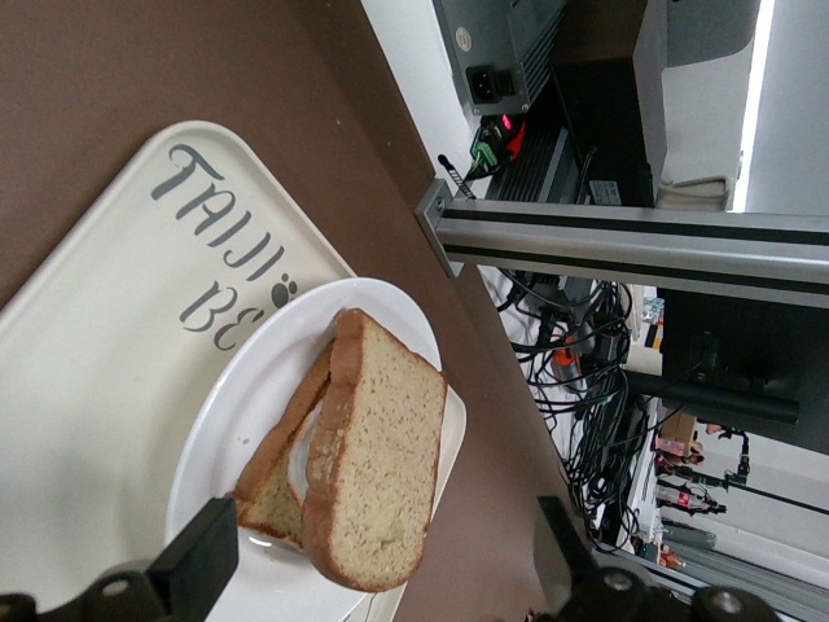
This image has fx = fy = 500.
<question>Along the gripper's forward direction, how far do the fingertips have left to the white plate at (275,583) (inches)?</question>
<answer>Looks like 5.6 inches.</answer>
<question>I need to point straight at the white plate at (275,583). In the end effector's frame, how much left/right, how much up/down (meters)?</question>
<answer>It's 0.081 meters left and 0.120 meters down in the gripper's frame.</answer>
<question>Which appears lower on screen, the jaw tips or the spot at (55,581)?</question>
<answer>The spot at (55,581) is lower in the photo.</answer>
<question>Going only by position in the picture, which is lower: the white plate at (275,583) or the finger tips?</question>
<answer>The white plate at (275,583) is lower in the picture.</answer>
